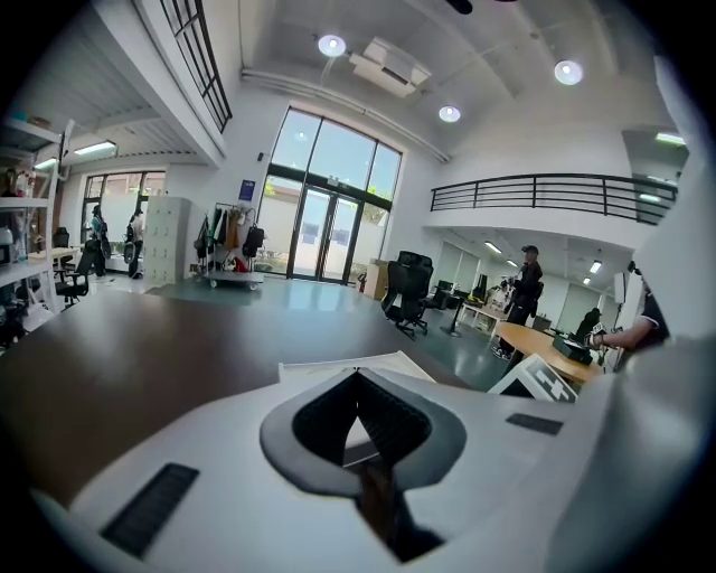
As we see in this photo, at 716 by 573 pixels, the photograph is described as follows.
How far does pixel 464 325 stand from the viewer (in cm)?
381.0

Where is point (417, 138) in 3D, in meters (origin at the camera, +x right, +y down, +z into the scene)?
(1.903, -4.498, 4.007)

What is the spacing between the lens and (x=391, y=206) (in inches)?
199.09

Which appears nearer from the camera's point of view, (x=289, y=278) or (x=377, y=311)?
(x=377, y=311)

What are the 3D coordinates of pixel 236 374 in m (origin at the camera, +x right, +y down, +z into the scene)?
(-0.234, 0.177, 0.267)

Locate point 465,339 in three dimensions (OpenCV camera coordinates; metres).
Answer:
(2.197, 1.098, 2.915)

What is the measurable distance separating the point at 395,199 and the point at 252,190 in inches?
158.07

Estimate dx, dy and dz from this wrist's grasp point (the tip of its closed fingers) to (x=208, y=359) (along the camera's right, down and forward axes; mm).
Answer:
(-319, 106, 161)

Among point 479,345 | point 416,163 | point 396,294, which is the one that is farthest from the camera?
point 416,163

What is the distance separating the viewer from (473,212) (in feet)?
12.656

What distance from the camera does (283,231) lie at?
411.3 cm

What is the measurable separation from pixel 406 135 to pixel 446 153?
1.715 m

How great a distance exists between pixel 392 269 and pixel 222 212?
357.6cm

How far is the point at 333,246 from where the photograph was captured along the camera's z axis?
15.790 ft

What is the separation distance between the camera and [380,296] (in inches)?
173.02

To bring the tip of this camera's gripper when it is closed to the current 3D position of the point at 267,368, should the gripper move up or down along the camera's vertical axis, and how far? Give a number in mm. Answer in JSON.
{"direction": "down", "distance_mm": 125}

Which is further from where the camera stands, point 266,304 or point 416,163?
point 416,163

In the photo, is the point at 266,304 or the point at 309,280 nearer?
the point at 266,304

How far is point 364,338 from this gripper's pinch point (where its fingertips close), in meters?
0.458

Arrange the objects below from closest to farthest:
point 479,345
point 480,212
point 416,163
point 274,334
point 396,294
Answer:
point 274,334, point 396,294, point 479,345, point 480,212, point 416,163

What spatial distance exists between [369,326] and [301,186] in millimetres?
4558

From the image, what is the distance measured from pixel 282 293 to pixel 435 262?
5491 millimetres

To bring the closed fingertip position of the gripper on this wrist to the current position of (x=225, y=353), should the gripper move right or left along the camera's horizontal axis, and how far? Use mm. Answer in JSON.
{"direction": "left", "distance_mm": 304}

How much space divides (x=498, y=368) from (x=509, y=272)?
5905 mm

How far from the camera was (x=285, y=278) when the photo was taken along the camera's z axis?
14.637ft

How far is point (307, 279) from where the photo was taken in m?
4.731

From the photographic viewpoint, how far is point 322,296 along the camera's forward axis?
3670 mm
